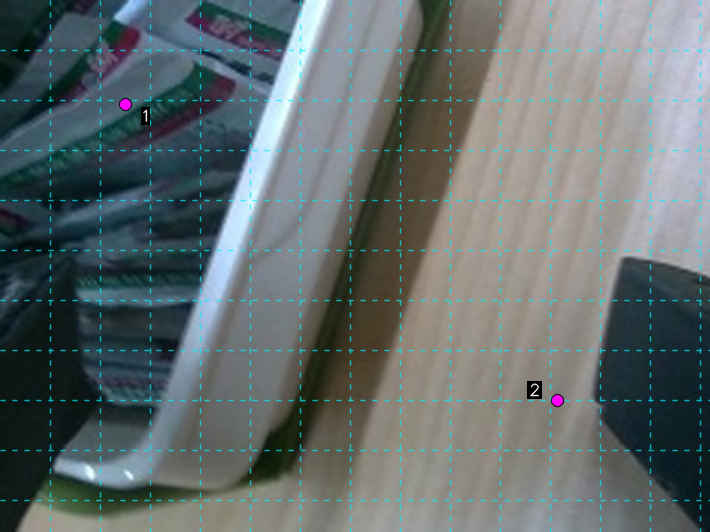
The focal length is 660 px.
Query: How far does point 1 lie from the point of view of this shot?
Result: I'd estimate 0.129 m.
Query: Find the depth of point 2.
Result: Estimated at 0.127 m.
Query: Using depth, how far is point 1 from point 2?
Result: That's roughly 0.102 m.
